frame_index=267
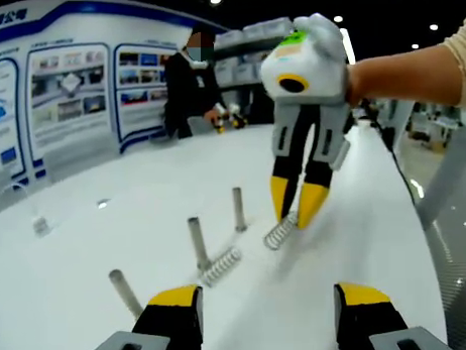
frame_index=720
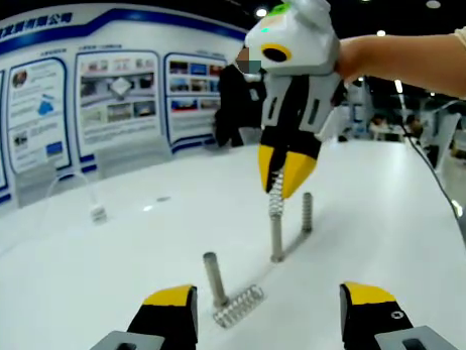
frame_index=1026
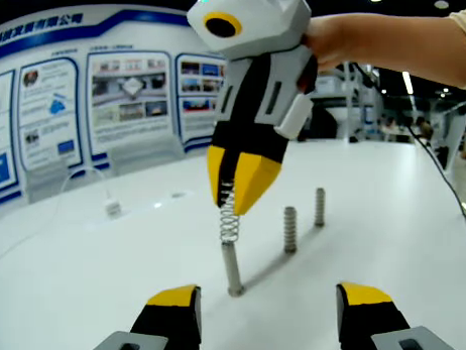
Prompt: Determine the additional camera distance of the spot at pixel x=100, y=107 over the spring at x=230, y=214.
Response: 1.52 m

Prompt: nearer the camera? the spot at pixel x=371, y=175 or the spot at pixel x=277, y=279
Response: the spot at pixel x=277, y=279

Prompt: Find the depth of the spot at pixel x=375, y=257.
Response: 0.19 m

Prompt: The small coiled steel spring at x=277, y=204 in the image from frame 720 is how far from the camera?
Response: 0.21 m

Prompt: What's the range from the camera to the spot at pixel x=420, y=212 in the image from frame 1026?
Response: 0.27 m

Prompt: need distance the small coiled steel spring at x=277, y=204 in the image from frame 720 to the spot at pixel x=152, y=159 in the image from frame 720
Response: 1.03 m

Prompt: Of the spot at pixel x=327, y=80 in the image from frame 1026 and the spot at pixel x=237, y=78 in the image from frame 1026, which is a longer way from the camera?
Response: the spot at pixel x=327, y=80 in the image from frame 1026

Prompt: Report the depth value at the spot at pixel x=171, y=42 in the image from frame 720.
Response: 2.06 m

